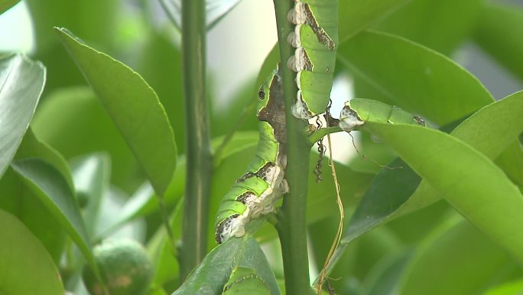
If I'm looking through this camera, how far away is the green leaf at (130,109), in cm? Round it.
Depth: 31 centimeters.
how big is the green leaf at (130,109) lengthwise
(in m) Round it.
Maybe 0.05 meters.
